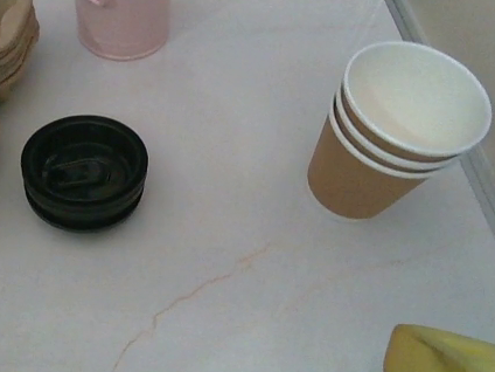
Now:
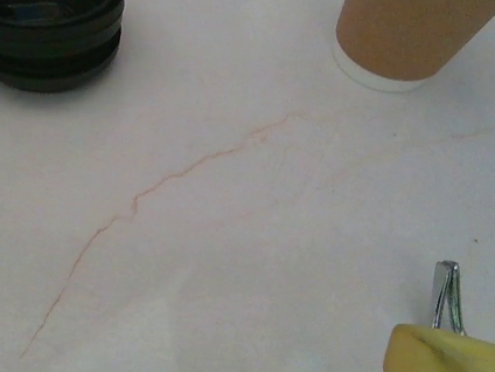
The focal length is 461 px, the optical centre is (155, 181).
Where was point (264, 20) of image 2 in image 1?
[253, 158]
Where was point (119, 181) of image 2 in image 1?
[143, 303]
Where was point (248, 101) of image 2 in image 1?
[238, 233]
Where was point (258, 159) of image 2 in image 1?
[243, 284]
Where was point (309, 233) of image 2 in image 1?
[278, 344]
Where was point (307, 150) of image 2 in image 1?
[280, 275]
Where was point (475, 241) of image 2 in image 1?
hidden
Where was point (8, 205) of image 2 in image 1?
[66, 322]
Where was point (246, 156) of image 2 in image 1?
[235, 281]
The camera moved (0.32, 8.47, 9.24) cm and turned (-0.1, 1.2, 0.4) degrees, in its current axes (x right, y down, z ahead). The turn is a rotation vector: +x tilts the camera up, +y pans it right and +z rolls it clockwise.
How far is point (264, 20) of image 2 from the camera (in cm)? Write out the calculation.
Same point in image 1: (253, 158)
Lens distortion: small
Without the rotation = (253, 158) rotated by (0.1, -1.2, -0.4) degrees = (243, 157)
Disparity in y = 157 - 20 = 137 px
Pixels from centre = 157 - 181 = -24 px
Depth = (focal length * move down - pixels from centre * move ahead) / disparity = (461 * 8.47 - (-24) * 9.24) / 137 = (3904.67 - (-221.76)) / 137 = 4126.43 / 137 = 30.1 cm
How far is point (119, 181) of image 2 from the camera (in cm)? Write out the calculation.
Same point in image 1: (143, 303)
Lens distortion: small
Without the rotation = (143, 303) rotated by (0.1, -1.2, -0.4) degrees = (134, 302)
Disparity in y = 302 - 181 = 121 px
Pixels from centre = 302 - 181 = 121 px
Depth = (focal length * move down - pixels from centre * move ahead) / disparity = (461 * 8.47 - 121 * 9.24) / 121 = (3904.67 - 1118.04) / 121 = 2786.63 / 121 = 23.0 cm
